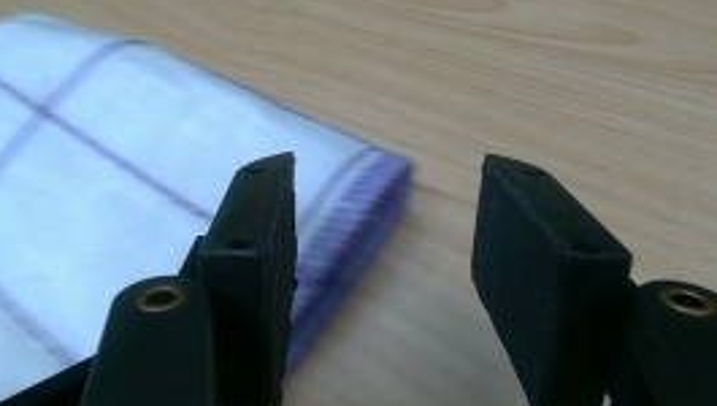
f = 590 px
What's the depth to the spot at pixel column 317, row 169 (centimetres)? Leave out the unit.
15.3
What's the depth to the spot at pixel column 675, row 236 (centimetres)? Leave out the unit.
16.4
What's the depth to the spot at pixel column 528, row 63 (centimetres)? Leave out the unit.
20.8
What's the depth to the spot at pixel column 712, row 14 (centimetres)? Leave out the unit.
21.9
